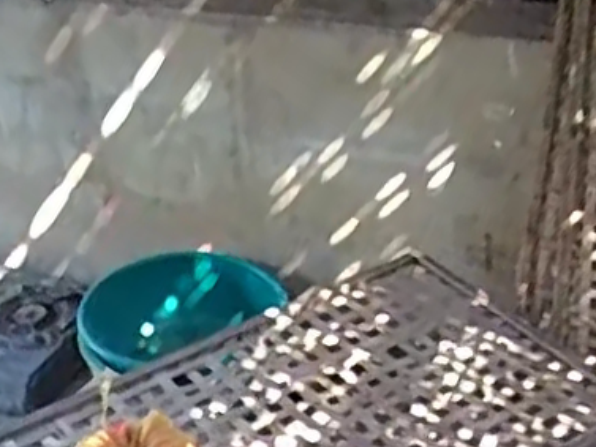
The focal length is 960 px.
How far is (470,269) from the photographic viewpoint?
1.985 meters

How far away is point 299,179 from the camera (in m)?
2.164

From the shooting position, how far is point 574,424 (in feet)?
5.210

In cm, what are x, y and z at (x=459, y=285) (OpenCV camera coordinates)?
(32.8, 12.6, 194.7)

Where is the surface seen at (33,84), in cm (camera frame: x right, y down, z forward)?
(-62.0, -32.2, 233.2)

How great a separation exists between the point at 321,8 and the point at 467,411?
850mm

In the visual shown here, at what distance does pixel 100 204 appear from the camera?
8.059 ft

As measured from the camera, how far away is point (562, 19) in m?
1.743

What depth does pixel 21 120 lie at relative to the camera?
2411mm

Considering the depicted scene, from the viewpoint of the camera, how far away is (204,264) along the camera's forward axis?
7.554 feet

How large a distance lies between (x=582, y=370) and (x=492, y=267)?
0.334m

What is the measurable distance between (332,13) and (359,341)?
652mm

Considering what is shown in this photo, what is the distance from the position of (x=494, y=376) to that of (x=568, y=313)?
0.227 meters

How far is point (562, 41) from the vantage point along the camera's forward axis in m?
1.764

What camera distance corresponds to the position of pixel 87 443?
1.307 metres

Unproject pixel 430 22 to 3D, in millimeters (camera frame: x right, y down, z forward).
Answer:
(255, -380, 1890)

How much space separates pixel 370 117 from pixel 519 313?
0.499 m
